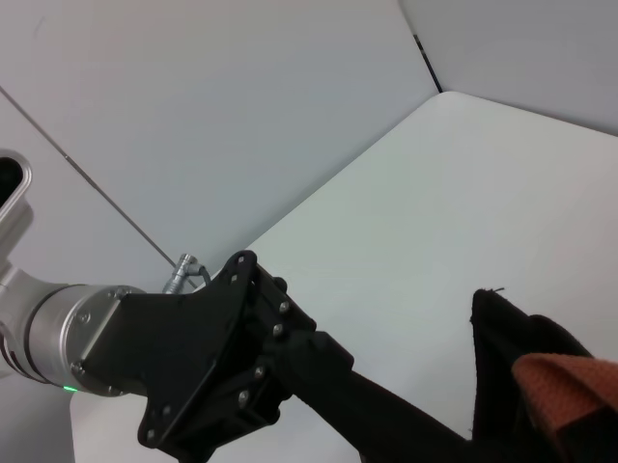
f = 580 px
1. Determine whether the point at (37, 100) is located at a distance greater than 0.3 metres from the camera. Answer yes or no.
Yes
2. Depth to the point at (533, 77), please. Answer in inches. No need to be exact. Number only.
23
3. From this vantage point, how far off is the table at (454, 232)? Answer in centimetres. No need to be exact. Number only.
55
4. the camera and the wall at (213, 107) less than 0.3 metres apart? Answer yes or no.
No
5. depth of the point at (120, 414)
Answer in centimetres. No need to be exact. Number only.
61
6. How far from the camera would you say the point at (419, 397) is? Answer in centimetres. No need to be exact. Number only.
44
